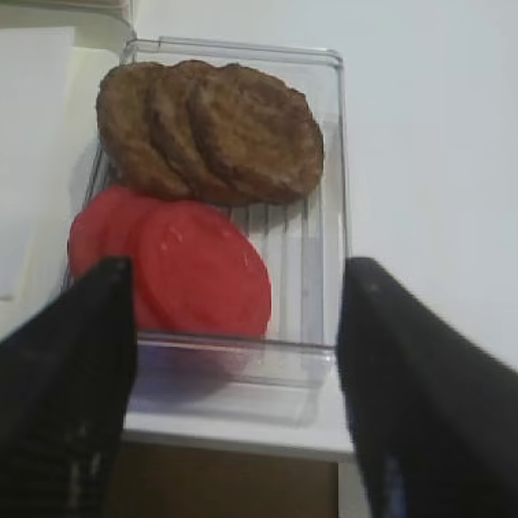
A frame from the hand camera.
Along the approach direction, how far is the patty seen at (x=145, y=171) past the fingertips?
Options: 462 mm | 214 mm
214 mm
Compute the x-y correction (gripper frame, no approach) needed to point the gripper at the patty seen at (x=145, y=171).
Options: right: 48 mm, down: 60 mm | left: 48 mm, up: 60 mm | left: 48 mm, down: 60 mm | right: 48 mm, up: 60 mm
left: 48 mm, down: 60 mm
